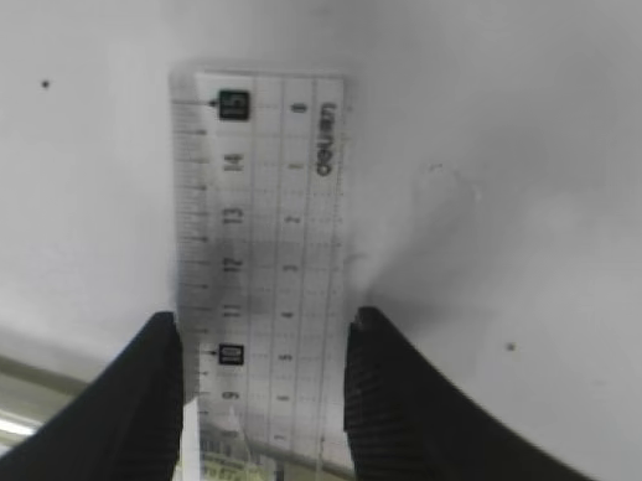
Using the gripper's own axes, the move from the fingertips to the ruler at x=257, y=135 is 0.1cm to the left, 4.2cm up and 0.5cm back.
